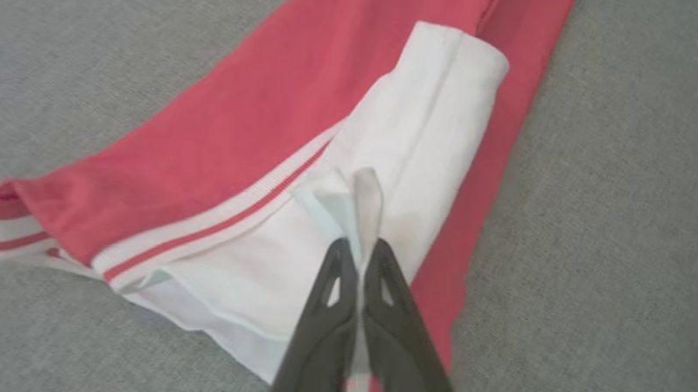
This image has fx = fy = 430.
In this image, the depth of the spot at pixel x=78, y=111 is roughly 19.6 centimetres.
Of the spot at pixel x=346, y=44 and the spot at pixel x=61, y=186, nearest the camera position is the spot at pixel x=61, y=186.
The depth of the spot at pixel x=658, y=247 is 19.2 centimetres.
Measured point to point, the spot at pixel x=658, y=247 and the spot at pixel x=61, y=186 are 25.2 centimetres apart.
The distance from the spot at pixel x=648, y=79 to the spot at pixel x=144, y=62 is 26.4 centimetres.
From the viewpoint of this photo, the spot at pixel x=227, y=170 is 17.2 centimetres away.
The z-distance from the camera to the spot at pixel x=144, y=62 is 20.8 centimetres.
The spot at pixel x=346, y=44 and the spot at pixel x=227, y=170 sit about 8.1 centimetres from each other.
